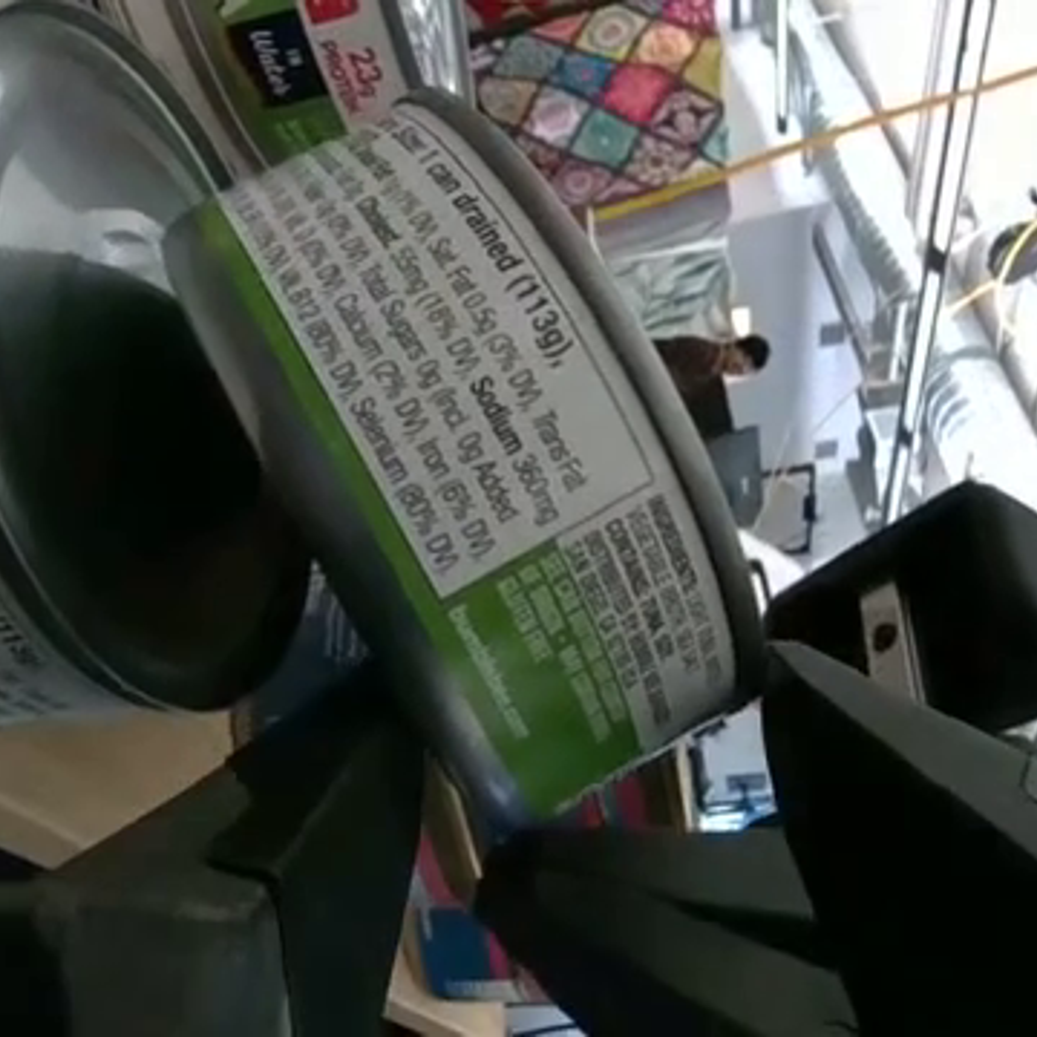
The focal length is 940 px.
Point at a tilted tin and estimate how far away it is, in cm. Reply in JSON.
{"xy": [476, 473], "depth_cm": 8.3}
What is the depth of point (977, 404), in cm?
437.7
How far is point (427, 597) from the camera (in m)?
0.08
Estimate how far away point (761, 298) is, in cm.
447.4
